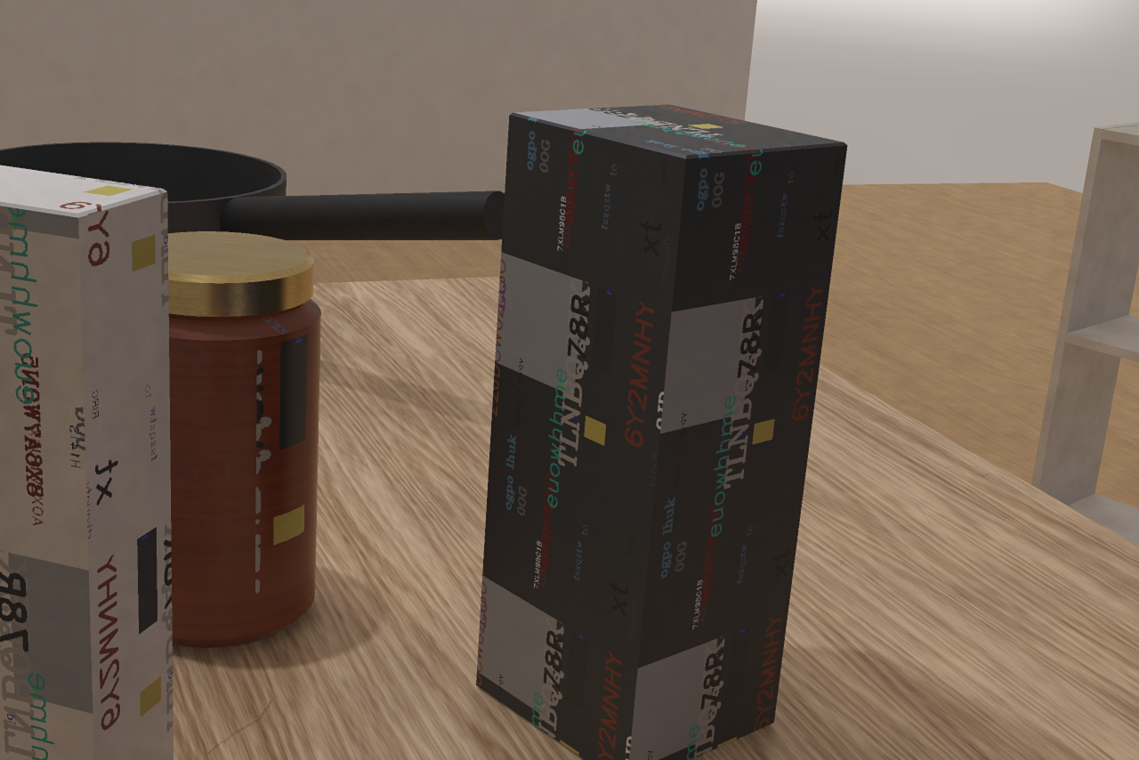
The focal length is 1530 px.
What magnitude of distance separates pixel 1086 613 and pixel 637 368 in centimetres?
26.9

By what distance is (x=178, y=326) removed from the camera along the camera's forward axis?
486 millimetres

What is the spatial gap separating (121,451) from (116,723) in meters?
0.077

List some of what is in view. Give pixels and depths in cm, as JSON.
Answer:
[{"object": "jar", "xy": [241, 435], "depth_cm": 49.8}]

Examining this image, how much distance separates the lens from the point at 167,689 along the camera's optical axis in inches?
17.16

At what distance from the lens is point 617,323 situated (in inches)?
16.96

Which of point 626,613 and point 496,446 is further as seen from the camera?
point 496,446

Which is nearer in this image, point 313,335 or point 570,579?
point 570,579

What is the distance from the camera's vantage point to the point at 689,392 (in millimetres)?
428

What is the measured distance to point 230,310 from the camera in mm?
486

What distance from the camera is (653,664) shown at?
1.482ft

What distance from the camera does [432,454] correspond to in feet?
2.343

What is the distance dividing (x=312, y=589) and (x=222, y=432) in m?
0.080

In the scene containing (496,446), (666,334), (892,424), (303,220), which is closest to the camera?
(666,334)

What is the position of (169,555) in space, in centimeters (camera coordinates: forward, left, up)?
(42.5, 11.1, -4.9)

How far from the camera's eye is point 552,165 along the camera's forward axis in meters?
0.442

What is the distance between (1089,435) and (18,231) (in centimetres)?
195.0

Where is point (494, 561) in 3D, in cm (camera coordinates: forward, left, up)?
(49.3, 2.4, -5.9)
